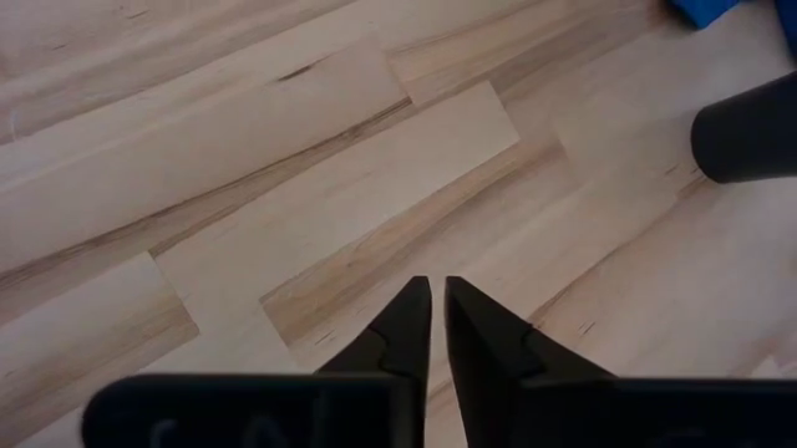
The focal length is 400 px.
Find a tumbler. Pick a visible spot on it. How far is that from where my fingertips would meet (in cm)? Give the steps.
Where the fingertips would meet: at (438, 298), depth ≈ 11.0 cm
Tumbler: at (750, 131), depth ≈ 25.1 cm
Ahead = object depth - fingertip depth = 25.1 - 11.0 = 14.1 cm
Right of the fingertips ≈ 21.0 cm
Down from the fingertips ≈ -8.0 cm
Distance = √(ahead² + right² + down²) = √(14.1² + 21.0² + (-8.0)²) = 26.5 cm
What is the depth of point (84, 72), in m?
0.183
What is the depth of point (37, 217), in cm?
17.8
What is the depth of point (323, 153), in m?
0.213
